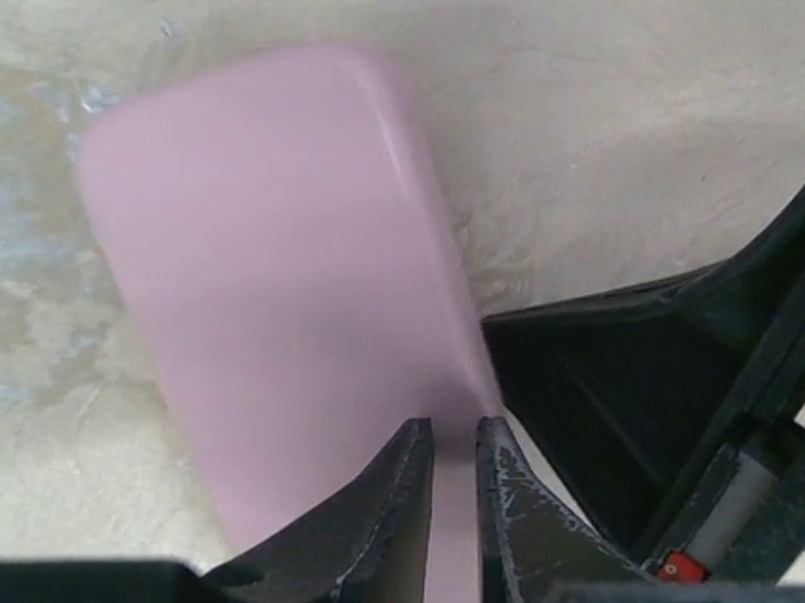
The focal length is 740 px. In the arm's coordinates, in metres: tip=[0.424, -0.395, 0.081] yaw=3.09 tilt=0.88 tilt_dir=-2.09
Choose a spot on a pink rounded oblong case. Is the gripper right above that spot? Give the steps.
Pink rounded oblong case: at (263, 202)
Spot straight below the gripper: (446, 430)
Error right in the image ≈ -0.033 m
Error up in the image ≈ 0.045 m
Image right, in the arm's axes = (cos(yaw), sin(yaw)) = (cos(3.09), sin(3.09)) = (-0.999, 0.052)
Image up, in the arm's axes = (-sin(yaw), cos(yaw)) = (-0.052, -0.999)
Move = error right · image right + error up · image up = -0.033 · (-0.999, 0.052) + 0.045 · (-0.052, -0.999) = (0.031, -0.047) m
Target = tip + move = (0.424, -0.395) + (0.031, -0.047) = (0.455, -0.442) m
Distance to move = √(0.031² + (-0.047)²) = 0.056 m
Lined up (within 0.02 m)? 0.056 ≥ 0.02, so no
